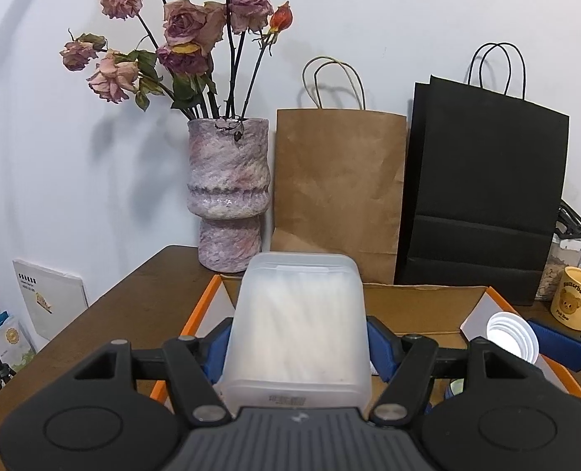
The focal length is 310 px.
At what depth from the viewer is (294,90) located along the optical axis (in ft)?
1.614

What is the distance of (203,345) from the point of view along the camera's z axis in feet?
0.347

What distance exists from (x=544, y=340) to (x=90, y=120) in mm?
831

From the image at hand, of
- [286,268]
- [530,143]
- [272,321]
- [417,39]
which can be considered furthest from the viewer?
[417,39]

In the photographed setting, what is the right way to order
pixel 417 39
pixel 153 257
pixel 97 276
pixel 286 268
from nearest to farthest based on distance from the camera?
1. pixel 286 268
2. pixel 417 39
3. pixel 153 257
4. pixel 97 276

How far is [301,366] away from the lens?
107mm

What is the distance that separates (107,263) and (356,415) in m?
0.795

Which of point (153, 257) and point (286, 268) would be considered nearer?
point (286, 268)

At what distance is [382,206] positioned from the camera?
45.8 centimetres

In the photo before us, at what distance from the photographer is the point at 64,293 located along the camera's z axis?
75.3 cm

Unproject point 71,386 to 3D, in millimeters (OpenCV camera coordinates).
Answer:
(-56, 37, 57)

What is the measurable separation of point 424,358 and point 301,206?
42.1cm

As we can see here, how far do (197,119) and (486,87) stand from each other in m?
0.490

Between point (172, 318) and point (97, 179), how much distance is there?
1.503 feet

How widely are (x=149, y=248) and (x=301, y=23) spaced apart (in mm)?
557

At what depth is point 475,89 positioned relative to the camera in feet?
1.143

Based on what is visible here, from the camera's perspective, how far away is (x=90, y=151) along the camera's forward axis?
0.600m

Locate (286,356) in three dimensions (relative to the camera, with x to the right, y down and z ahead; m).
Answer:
(-0.002, 0.045, 0.110)

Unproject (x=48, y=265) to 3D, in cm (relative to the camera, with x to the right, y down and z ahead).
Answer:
(-76.1, 8.6, 75.0)

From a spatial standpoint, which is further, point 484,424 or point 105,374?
point 105,374

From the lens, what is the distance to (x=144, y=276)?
1.527 ft

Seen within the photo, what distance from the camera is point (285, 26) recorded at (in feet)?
0.875

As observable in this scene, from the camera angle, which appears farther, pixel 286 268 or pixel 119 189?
pixel 119 189
